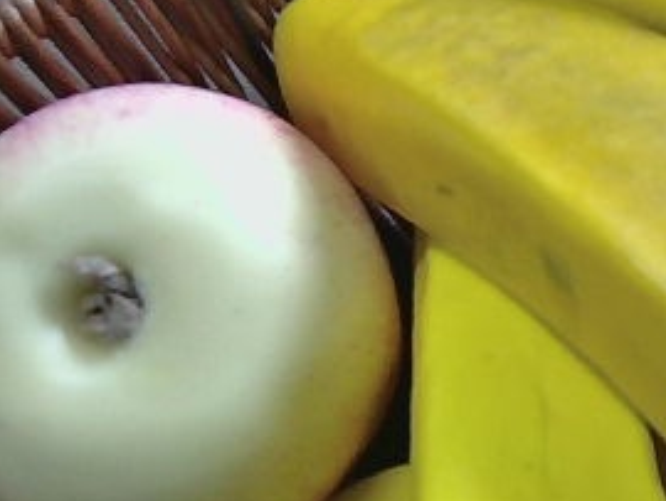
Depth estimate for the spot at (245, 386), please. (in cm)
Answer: about 17.0 centimeters
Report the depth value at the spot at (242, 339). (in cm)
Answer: about 17.1 centimeters
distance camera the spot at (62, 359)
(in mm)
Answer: about 172 millimeters
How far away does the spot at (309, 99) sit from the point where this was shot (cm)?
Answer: about 20.3 centimeters
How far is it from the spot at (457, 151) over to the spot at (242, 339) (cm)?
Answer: about 4.2 centimeters
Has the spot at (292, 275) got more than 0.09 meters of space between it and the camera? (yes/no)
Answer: yes
